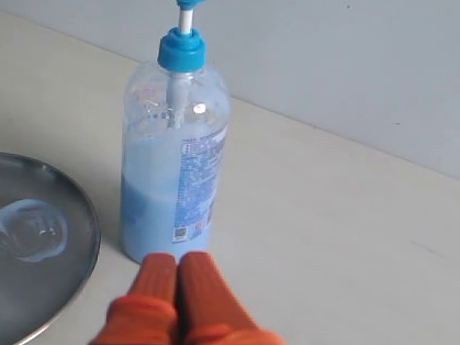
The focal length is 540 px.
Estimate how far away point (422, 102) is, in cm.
61.4
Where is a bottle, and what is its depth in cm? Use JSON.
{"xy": [176, 101], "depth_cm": 40.8}
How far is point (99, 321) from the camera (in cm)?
45.4
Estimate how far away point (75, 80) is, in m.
0.752
